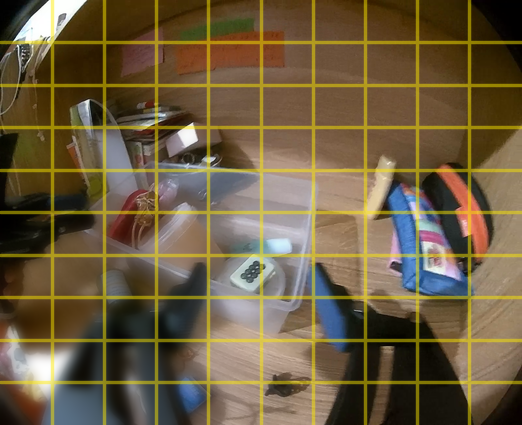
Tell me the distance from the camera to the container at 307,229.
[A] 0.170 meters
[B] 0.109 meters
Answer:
A
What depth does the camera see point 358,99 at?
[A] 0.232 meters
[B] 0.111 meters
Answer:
A
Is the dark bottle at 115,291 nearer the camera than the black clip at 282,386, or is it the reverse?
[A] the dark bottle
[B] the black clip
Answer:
B
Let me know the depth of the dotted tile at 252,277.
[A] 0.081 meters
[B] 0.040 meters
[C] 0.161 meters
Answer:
C
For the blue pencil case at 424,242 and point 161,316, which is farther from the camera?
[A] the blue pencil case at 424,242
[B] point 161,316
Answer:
A
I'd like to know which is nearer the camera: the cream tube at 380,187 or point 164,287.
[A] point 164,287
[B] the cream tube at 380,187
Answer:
A
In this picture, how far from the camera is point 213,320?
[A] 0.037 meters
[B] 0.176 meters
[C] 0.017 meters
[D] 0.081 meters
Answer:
B
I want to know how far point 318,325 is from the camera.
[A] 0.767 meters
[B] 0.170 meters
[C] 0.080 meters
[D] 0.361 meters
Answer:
B
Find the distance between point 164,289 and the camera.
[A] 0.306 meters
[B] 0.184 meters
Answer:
B
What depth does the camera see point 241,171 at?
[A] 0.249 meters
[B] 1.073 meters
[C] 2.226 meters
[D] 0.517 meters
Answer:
A
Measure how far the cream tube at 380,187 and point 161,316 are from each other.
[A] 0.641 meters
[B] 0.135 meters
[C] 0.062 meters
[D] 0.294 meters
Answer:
D
